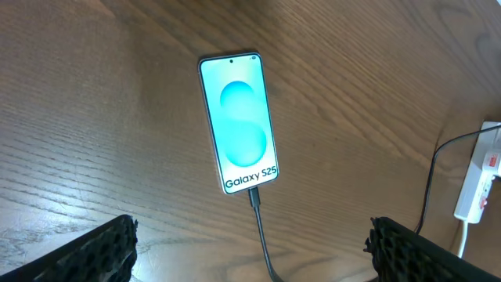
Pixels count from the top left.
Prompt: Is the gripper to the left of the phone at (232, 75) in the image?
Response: no

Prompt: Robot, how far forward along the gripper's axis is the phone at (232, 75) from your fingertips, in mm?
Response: about 197 mm

